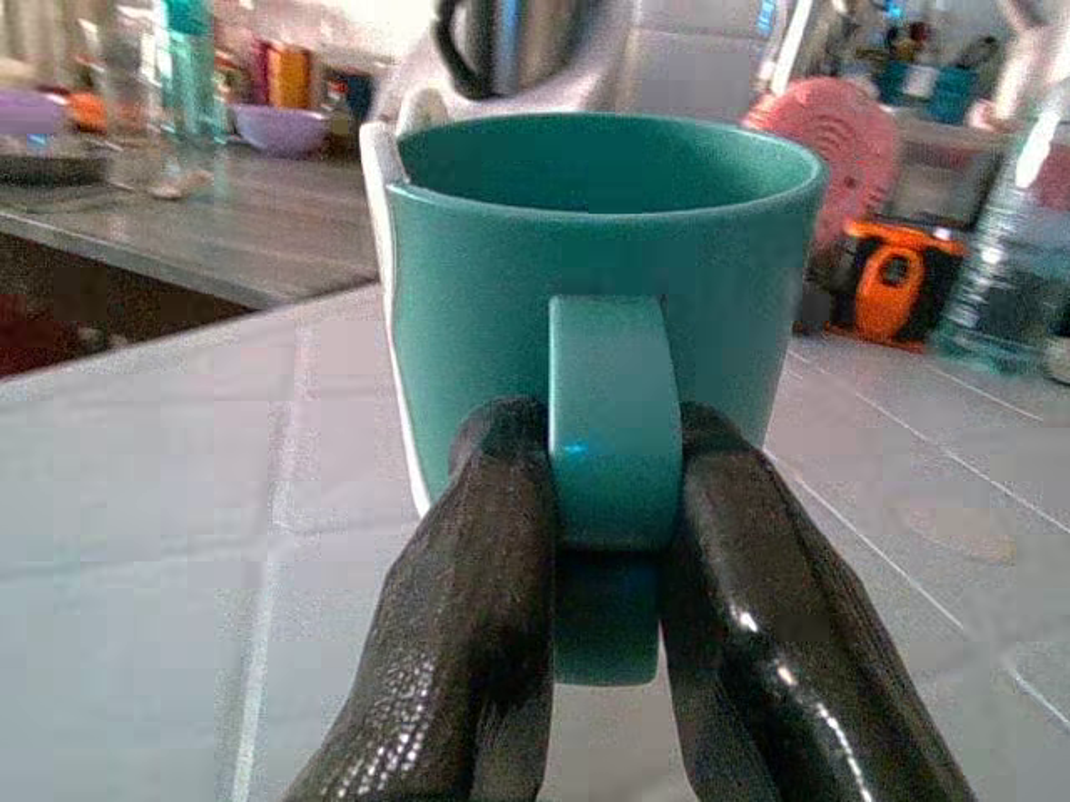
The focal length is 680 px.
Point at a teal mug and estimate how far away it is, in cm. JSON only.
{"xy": [604, 266], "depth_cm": 9.1}
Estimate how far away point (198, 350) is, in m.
0.338
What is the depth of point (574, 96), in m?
0.787
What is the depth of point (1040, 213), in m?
0.453
